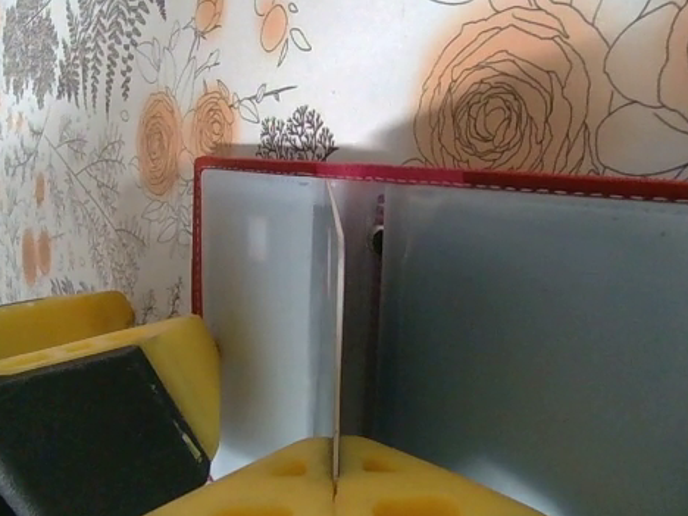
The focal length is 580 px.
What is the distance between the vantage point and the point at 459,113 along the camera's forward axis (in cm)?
11.0

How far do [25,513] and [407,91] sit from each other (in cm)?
11.3

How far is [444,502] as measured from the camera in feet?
0.235

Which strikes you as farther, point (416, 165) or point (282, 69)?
point (282, 69)

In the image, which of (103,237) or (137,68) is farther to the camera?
(103,237)

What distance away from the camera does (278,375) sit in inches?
5.67

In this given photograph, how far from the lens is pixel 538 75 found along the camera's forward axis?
3.84 inches

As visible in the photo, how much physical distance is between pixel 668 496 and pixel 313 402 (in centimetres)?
7.5

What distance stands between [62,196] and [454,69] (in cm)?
26.5

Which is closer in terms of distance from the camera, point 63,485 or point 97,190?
point 63,485

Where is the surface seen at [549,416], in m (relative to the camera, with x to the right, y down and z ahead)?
(0.033, 0.026, 0.094)

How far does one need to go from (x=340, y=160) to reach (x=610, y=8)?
6.6 centimetres

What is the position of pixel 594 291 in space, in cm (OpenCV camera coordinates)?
(3.7, 0.5, 8.6)

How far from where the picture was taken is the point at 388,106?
0.407 feet

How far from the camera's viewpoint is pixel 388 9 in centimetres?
12.2

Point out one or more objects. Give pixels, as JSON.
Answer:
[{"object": "thin pale leaf", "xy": [334, 321]}]

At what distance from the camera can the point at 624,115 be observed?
88 mm

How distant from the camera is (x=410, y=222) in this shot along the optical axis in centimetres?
11.4
